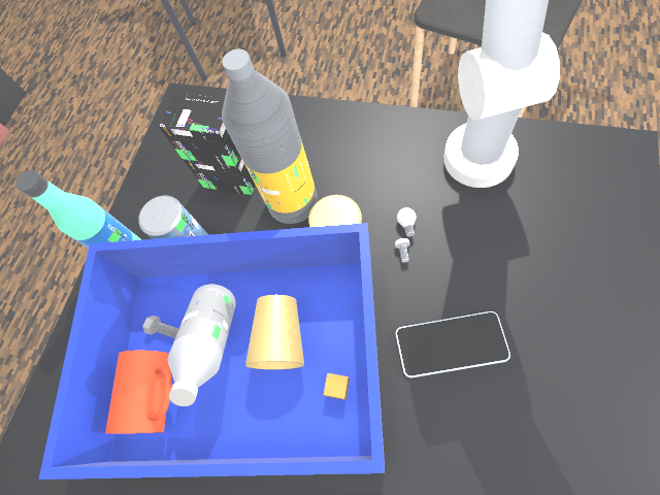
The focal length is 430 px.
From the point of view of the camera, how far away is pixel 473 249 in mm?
675

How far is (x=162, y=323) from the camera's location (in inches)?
26.32

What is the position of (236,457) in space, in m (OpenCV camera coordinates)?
(-0.129, 0.289, 0.594)

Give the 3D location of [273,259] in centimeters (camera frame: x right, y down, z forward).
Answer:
(-8.6, 1.8, 66.0)

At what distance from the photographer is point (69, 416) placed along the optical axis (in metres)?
0.541

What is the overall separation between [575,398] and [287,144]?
50.9 centimetres

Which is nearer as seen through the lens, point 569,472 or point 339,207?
point 569,472

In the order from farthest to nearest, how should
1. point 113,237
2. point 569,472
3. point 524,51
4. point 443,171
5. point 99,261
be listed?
1. point 443,171
2. point 113,237
3. point 99,261
4. point 569,472
5. point 524,51

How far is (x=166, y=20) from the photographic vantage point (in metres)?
2.171

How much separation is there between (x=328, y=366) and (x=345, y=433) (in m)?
0.093

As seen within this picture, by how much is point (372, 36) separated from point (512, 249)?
1.611 m

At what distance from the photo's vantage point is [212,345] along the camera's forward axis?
0.548 meters

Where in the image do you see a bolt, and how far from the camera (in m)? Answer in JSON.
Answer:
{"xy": [159, 327], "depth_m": 0.662}

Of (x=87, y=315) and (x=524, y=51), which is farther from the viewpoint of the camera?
(x=87, y=315)

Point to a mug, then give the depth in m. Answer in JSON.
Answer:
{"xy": [139, 393], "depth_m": 0.575}

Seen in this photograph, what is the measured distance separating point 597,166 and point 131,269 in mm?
772

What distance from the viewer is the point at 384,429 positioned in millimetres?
588

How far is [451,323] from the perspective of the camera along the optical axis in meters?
0.626

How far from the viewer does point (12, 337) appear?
5.177ft

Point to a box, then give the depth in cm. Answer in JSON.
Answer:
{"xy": [205, 142], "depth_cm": 63.5}

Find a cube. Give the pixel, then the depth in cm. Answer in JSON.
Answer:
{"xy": [336, 386], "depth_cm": 58.7}
